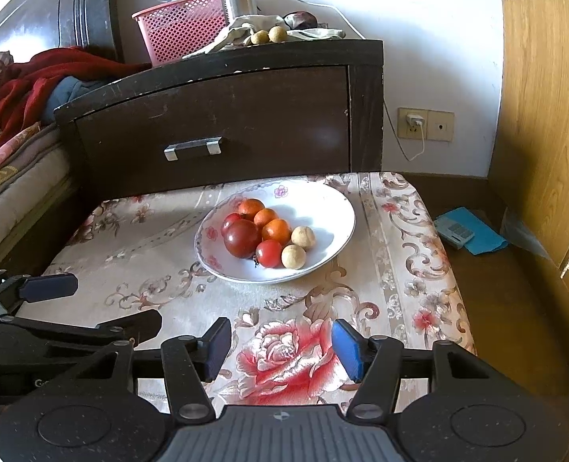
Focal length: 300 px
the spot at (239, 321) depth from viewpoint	27.4 centimeters
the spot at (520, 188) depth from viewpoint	58.5 centimeters
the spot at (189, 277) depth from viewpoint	33.5 centimeters
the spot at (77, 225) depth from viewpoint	47.6 centimeters
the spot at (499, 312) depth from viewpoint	51.3 centimeters
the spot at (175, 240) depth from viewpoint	39.3 centimeters
